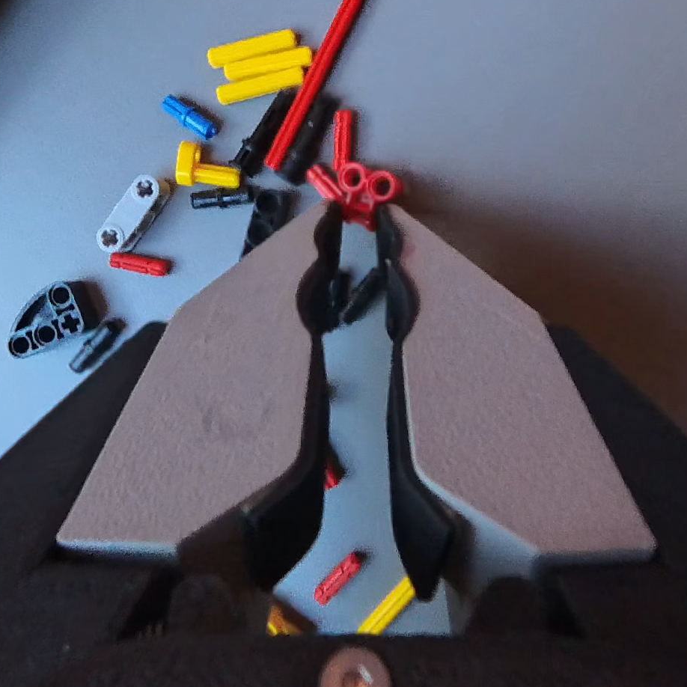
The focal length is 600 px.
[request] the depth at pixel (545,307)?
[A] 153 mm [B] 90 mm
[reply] A
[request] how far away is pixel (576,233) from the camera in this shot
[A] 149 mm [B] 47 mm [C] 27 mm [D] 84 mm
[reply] A
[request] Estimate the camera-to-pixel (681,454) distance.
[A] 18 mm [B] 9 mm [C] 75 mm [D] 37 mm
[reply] C
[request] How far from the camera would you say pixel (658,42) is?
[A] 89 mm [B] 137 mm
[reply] B
